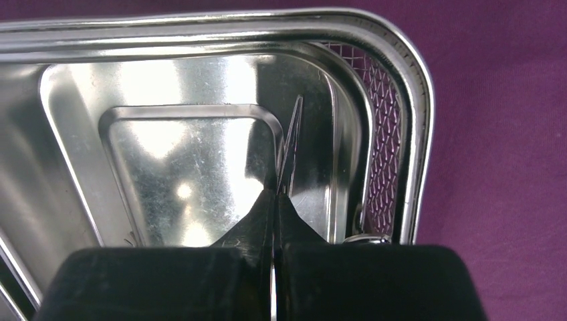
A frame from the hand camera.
Seen from the wrist camera, the purple cloth at (491, 43) is offset from the fingertips by 9.1 cm to the right.
For the fingers to line up with the shiny two-compartment rectangular steel tray at (160, 106), the hand should shift 5.4 cm to the left.
From the lens, the purple cloth at (491, 43) is about 11.9 cm away.
